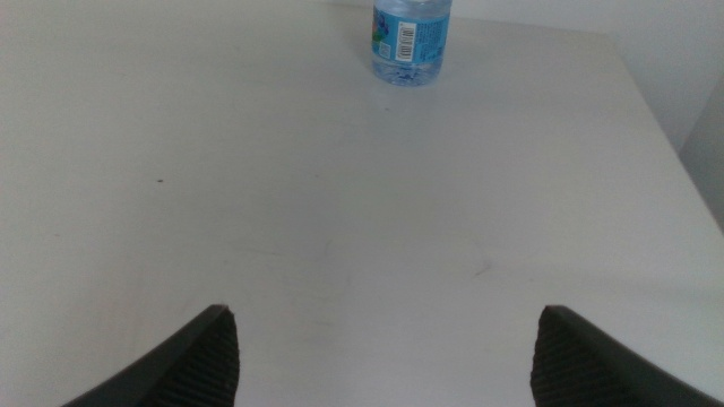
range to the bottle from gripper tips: 368 mm
